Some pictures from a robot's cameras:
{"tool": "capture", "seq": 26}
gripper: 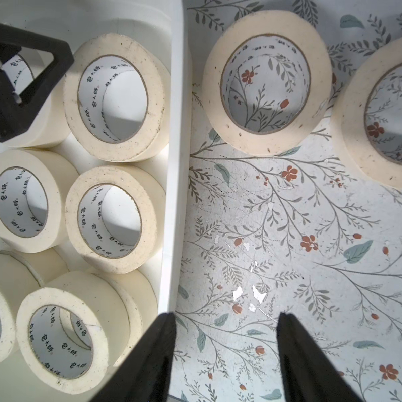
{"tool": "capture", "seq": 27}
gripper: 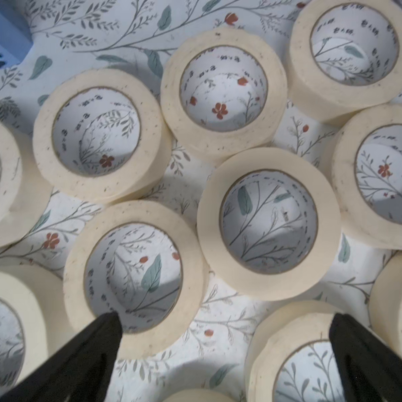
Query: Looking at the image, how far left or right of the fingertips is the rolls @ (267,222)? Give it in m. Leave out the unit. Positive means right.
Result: +0.036
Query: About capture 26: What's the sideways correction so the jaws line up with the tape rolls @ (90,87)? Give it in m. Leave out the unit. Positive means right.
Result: -0.153
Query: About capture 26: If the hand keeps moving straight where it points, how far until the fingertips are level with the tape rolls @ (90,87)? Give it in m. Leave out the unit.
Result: 0.205
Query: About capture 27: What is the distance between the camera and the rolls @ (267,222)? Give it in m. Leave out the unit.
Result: 0.223
